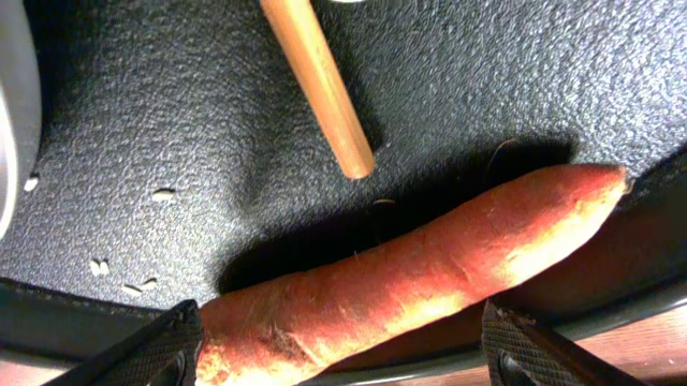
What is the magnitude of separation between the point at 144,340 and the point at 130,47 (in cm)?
6.0

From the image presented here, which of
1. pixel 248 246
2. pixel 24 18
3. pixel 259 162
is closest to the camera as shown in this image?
pixel 24 18

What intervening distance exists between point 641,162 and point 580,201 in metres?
0.025

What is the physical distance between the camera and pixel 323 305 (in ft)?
0.297

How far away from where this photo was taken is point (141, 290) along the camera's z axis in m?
0.128

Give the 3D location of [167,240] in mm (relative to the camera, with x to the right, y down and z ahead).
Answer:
(-56, 15, 109)

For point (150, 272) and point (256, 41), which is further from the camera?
point (150, 272)

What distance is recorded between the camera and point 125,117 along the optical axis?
0.082m

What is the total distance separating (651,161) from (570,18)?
0.138ft

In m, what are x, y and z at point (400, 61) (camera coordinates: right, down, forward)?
(0.011, -0.027, 0.070)

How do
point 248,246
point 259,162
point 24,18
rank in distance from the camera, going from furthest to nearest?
1. point 248,246
2. point 259,162
3. point 24,18

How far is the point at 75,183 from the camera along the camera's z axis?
0.097 m

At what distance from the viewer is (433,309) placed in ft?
0.272

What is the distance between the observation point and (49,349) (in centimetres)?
13.2

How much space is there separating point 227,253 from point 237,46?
0.218 feet

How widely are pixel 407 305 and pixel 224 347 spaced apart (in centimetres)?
5.3

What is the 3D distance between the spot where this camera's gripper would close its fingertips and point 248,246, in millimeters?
36

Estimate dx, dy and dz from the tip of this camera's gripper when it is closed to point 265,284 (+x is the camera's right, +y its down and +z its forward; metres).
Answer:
(-0.023, -0.006, 0.010)

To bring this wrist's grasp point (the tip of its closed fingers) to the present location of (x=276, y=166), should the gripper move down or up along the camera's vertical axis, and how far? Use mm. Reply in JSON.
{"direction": "up", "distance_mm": 41}

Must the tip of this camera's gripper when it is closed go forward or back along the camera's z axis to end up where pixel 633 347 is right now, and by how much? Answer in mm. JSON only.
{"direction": "forward", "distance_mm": 35}

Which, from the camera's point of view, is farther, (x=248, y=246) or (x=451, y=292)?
(x=248, y=246)

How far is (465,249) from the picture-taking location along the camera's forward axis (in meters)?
0.079

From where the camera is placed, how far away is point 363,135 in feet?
0.255

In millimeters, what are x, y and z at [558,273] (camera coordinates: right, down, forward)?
(59, 22, 95)

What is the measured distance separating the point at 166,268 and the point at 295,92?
0.082m

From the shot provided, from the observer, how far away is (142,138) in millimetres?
86
